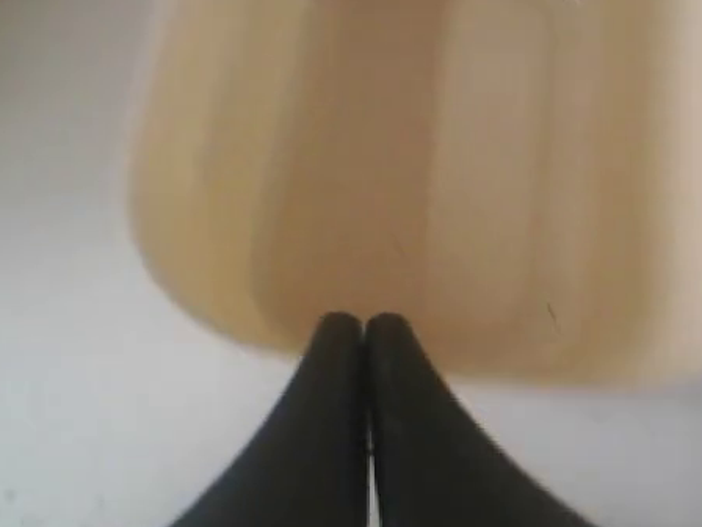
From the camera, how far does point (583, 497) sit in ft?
1.093

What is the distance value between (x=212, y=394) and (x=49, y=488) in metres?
0.073

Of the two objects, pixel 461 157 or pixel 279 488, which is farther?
pixel 461 157

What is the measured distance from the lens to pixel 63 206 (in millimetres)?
364

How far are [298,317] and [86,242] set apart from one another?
10.4 centimetres

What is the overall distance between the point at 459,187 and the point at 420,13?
10.1 centimetres

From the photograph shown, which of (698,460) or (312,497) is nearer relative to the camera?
(312,497)

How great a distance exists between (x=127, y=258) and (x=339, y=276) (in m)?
0.098

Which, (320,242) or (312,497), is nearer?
(312,497)

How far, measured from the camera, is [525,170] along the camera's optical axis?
0.381m

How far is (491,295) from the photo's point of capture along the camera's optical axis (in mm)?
362

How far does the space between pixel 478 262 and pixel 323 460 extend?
0.286m

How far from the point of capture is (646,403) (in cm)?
34.7

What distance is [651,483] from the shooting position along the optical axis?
1.102 feet

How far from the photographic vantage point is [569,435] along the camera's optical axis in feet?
1.118

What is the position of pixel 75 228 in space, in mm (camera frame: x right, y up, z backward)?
(-128, 17, -361)

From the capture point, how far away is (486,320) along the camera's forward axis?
1.176 ft

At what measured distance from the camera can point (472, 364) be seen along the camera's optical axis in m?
0.352

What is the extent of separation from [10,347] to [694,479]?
299mm

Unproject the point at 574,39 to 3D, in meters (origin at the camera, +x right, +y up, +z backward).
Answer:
(0.118, 0.118, -0.405)

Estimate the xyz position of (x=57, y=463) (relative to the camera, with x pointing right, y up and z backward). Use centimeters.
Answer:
(-12.1, -8.2, -32.7)
